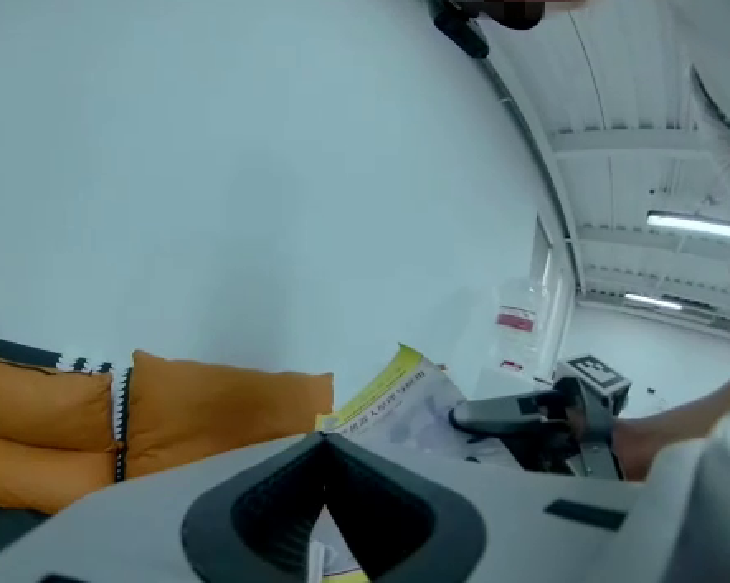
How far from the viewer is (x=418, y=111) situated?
2.843 feet

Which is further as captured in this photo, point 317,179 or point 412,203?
point 412,203

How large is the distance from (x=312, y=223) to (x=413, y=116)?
58.9cm

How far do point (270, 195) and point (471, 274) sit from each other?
0.997 metres

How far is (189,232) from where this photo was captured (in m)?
0.524

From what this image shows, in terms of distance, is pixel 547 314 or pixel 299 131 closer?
pixel 299 131

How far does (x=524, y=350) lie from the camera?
126.6 cm

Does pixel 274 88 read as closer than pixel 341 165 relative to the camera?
Yes

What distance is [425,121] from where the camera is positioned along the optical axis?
89.3 cm

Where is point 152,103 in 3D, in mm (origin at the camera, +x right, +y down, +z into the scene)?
(-498, -490, 400)

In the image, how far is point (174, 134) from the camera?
18.03 inches

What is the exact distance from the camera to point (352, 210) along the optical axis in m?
0.813

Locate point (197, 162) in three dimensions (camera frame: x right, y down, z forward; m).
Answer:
(-0.416, -0.344, 0.514)

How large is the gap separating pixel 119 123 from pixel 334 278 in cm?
75.3

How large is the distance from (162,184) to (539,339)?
1700mm

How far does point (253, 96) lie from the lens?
1.801ft

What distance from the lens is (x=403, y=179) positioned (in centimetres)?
90.2

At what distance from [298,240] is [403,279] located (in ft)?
1.481

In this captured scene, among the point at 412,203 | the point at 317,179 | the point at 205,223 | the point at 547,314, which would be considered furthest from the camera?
the point at 547,314

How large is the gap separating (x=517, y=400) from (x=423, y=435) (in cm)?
9.3

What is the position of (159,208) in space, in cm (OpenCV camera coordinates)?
(-49.3, -21.5, 47.1)

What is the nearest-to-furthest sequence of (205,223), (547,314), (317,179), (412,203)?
(205,223)
(317,179)
(412,203)
(547,314)

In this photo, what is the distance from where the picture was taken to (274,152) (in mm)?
630
